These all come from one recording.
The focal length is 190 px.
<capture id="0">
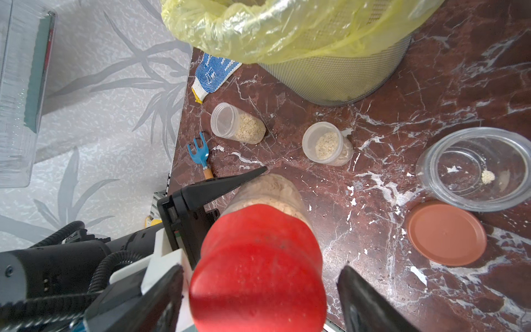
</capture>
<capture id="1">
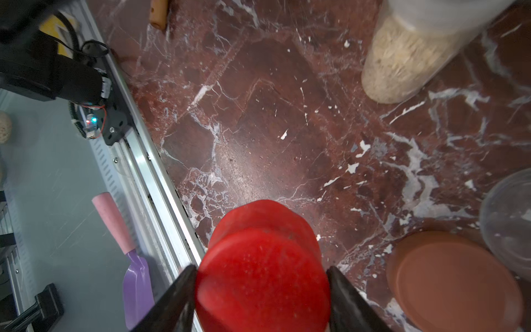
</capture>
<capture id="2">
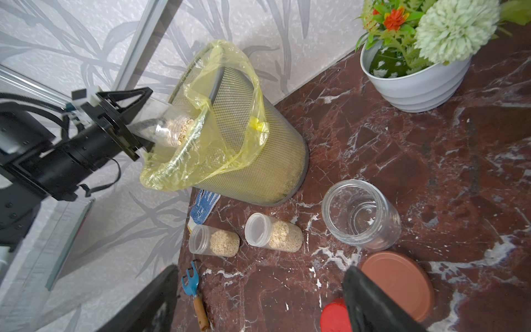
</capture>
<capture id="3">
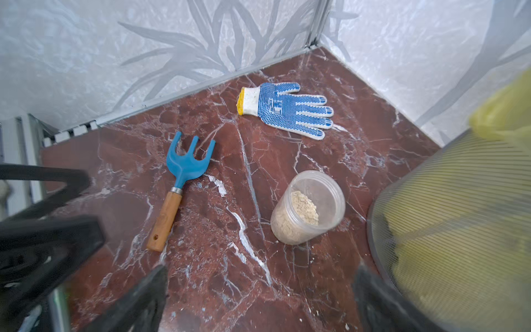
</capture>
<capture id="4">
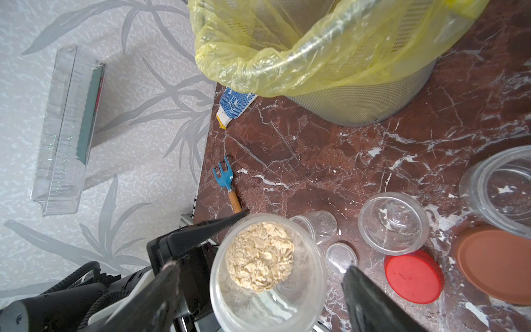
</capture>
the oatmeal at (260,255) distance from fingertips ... 6.2 cm.
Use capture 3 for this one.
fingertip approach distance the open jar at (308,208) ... 11.0 cm.
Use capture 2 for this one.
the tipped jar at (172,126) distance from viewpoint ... 31.7 cm.
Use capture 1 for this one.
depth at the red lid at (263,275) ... 7.4 cm.
